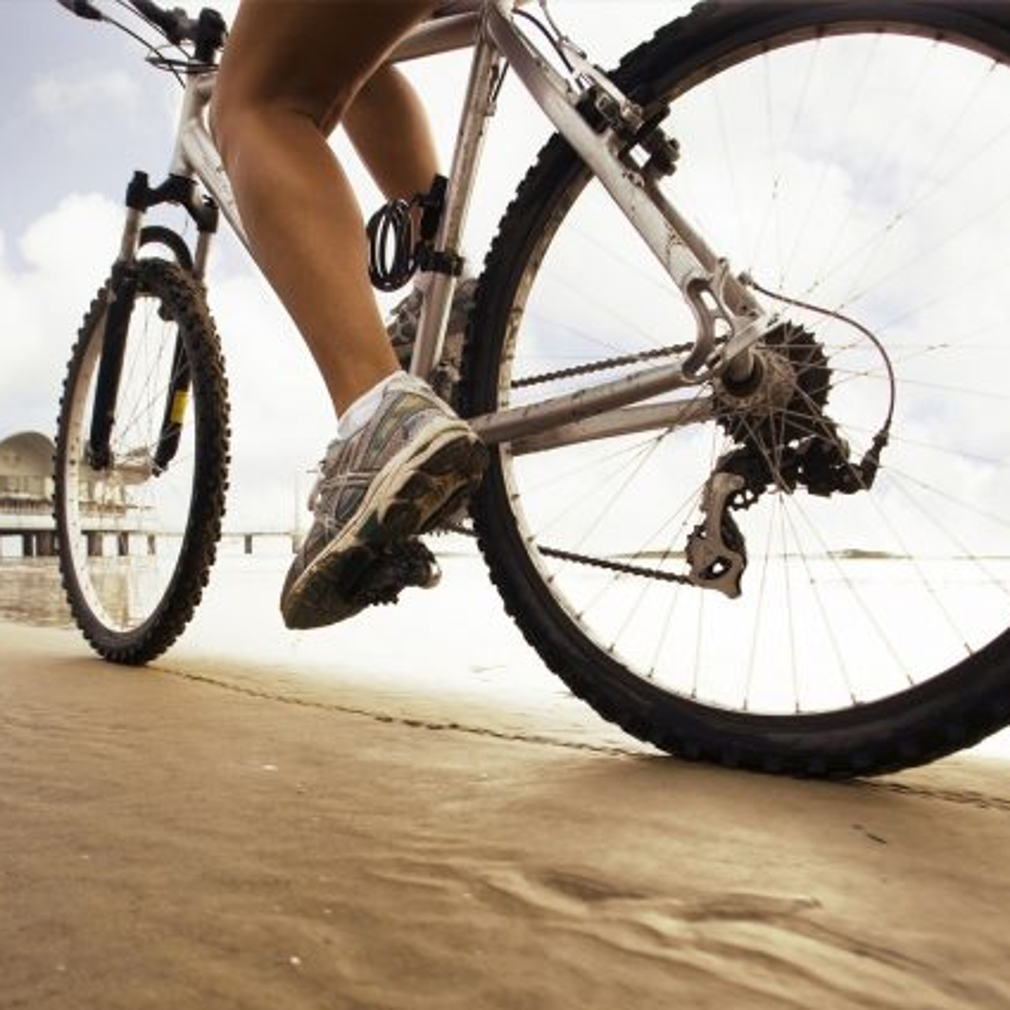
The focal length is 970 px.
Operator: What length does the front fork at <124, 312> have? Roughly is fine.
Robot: roughly 17 inches
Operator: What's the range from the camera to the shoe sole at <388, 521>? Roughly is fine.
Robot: roughly 30 inches
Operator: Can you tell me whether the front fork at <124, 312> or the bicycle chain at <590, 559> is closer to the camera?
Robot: the bicycle chain
